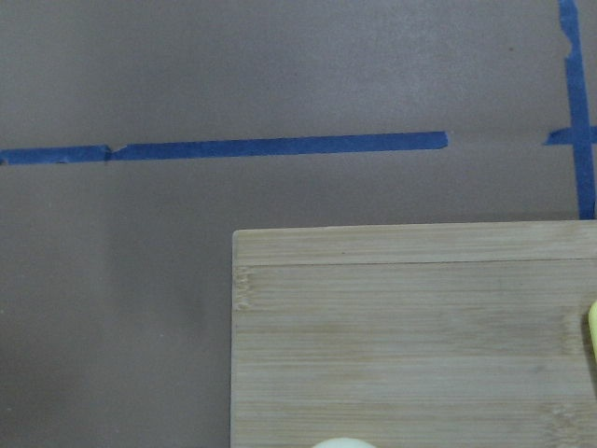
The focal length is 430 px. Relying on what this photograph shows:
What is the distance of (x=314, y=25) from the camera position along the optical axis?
25.8cm

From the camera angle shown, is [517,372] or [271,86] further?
[271,86]

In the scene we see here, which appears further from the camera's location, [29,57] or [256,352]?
[29,57]

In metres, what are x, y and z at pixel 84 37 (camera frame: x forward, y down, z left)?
(0.268, -0.115, 0.134)

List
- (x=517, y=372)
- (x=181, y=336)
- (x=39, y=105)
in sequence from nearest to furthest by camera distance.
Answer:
1. (x=517, y=372)
2. (x=181, y=336)
3. (x=39, y=105)

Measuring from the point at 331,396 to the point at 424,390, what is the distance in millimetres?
46

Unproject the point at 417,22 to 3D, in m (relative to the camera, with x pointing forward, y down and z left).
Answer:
(0.253, -0.117, -0.069)

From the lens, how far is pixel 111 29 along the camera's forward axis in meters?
0.267

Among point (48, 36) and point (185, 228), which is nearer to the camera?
point (185, 228)

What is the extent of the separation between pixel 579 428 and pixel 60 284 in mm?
283

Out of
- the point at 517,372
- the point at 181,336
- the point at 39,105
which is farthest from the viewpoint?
the point at 39,105

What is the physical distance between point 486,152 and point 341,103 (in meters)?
0.086

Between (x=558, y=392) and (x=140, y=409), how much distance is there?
215mm

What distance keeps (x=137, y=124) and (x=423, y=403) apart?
0.221m

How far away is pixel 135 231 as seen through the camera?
0.250 metres

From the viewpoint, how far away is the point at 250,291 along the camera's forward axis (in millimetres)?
224

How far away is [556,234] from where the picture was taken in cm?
21.6

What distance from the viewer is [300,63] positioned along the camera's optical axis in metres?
0.256

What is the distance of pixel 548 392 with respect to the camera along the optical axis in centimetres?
20.6

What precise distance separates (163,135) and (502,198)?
19.7cm

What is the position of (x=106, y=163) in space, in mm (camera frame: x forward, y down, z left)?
(257, -35, 115)

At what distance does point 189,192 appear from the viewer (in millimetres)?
251

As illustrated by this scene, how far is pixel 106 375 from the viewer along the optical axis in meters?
0.242
